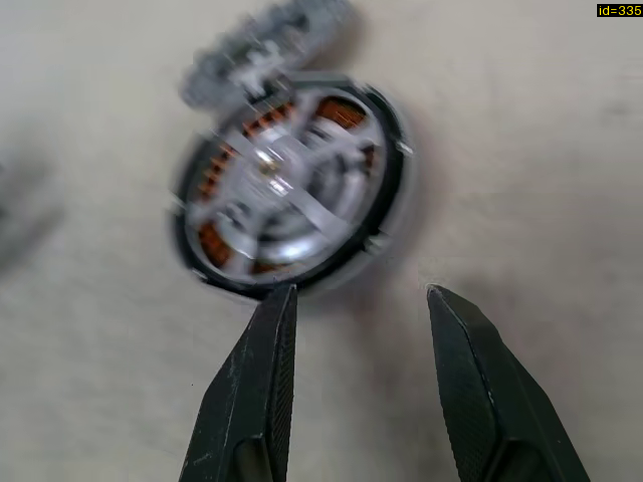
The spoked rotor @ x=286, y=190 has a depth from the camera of 13.5cm.
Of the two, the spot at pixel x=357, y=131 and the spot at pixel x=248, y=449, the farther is the spot at pixel x=357, y=131.
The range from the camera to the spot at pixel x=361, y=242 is 12.0cm.
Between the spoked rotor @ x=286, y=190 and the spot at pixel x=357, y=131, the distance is 3.2cm.
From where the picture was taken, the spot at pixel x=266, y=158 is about 14.5cm away.
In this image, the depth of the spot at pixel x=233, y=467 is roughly 5.5cm.
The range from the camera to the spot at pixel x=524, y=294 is 10.8cm.
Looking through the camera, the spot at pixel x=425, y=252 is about 12.7cm away.
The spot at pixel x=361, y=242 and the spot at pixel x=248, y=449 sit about 7.3cm from each other.
